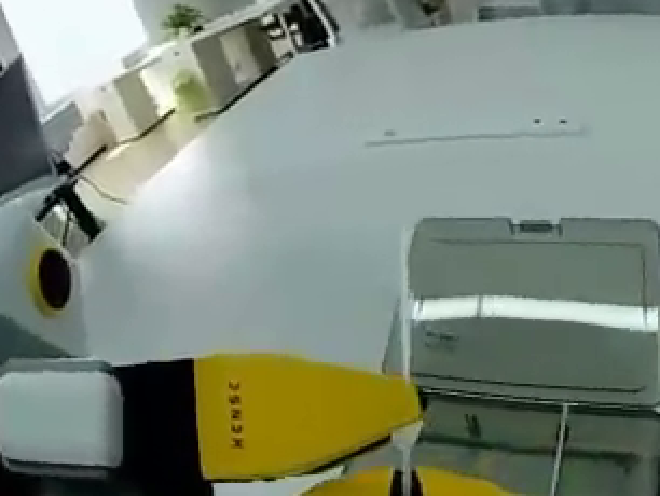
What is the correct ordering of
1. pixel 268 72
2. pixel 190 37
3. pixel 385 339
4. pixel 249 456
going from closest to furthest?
pixel 249 456, pixel 385 339, pixel 190 37, pixel 268 72

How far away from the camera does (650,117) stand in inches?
17.47

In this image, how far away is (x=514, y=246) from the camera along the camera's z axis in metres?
0.273

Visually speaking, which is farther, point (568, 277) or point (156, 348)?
point (156, 348)

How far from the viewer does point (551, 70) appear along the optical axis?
2.078 ft

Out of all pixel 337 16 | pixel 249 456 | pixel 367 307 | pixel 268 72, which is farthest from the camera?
pixel 268 72

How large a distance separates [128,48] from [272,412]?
5.478m

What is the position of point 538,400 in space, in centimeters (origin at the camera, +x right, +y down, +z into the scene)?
(10.7, 7.9, 20.9)

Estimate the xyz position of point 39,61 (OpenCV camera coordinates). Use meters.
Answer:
(-3.023, -1.904, 3.676)

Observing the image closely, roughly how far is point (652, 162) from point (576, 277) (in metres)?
0.254

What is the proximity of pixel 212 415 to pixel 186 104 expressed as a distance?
4.497m

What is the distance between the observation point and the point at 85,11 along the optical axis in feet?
13.027

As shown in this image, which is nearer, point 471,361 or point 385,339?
point 471,361

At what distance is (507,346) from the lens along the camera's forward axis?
0.805ft

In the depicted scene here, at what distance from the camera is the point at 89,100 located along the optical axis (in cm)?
423.5

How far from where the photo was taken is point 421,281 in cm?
29.3

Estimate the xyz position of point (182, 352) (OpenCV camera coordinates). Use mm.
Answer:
(-144, 99, 416)

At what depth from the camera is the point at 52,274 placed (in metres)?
0.147

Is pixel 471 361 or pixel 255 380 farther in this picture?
pixel 471 361

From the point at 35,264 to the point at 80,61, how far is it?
511.1 cm

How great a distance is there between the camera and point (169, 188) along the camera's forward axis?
0.774m

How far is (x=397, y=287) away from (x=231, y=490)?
211 millimetres

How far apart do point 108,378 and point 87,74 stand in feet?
16.993
